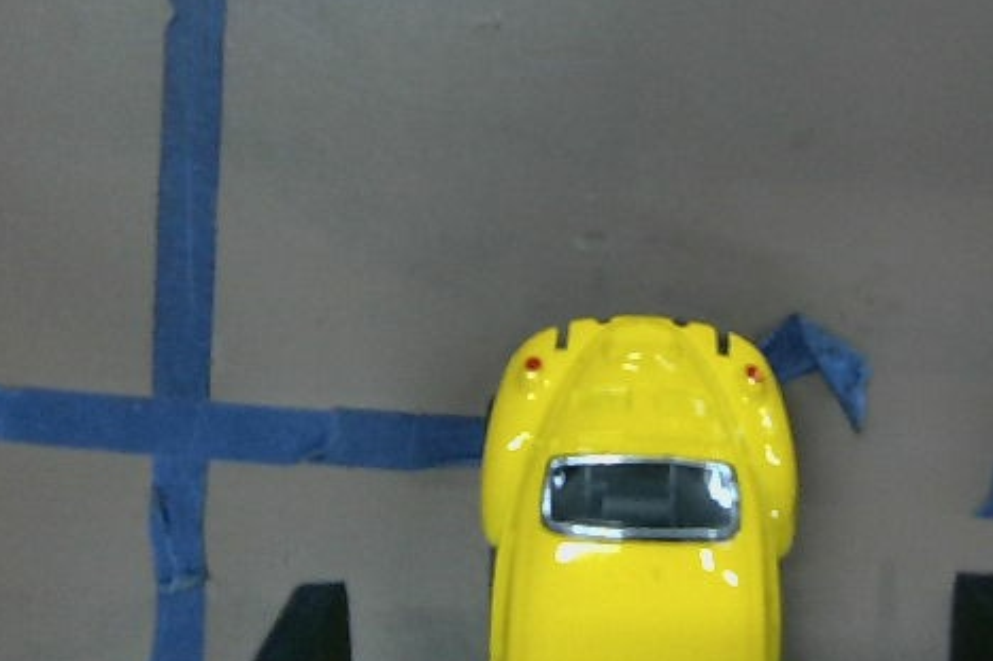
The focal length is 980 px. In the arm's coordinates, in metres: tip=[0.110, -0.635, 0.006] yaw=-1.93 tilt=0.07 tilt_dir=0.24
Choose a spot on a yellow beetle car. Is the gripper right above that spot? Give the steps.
Yellow beetle car: pixel (641, 481)
Where the gripper would land: (647, 609)
Error right in the picture ≈ -0.001 m
Error up in the picture ≈ 0.028 m
Picture right, in the arm's axes = (cos(yaw), sin(yaw)) = (cos(-1.93), sin(-1.93)) = (-0.352, -0.936)
Picture up, in the arm's axes = (-sin(yaw), cos(yaw)) = (0.936, -0.352)
Move = error right · picture right + error up · picture up = -0.001 · (-0.352, -0.936) + 0.028 · (0.936, -0.352) = (0.027, -0.009) m
Goal = tip + move = (0.110, -0.635) + (0.027, -0.009) = (0.137, -0.644) m
Length of the move = √(0.027² + (-0.009)²) = 0.028 m
Lined up (within 0.02 m)? 0.028 ≥ 0.02, so no
